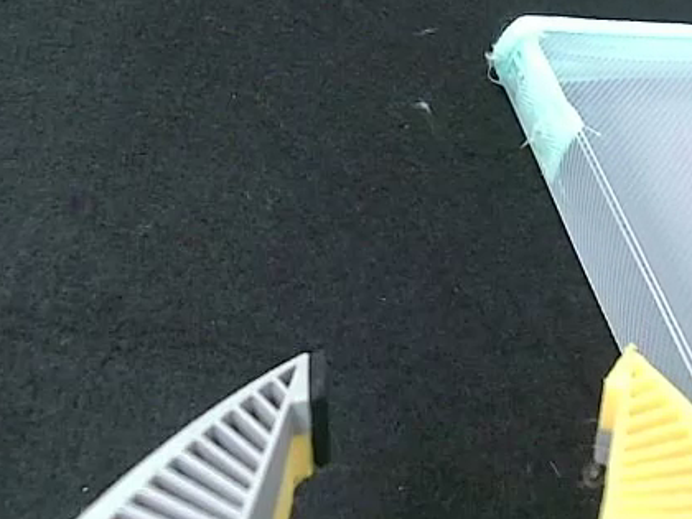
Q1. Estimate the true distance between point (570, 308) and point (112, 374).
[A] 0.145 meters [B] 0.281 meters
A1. [A]

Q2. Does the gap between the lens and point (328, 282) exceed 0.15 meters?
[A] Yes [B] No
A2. [A]

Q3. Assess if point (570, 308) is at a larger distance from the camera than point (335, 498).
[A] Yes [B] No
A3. [A]

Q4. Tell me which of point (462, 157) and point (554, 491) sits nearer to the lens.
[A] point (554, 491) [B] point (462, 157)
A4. [A]

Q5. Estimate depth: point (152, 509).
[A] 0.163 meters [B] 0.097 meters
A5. [B]

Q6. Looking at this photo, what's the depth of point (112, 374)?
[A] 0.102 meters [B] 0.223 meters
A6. [B]

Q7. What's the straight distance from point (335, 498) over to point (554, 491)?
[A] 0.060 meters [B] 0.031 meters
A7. [A]

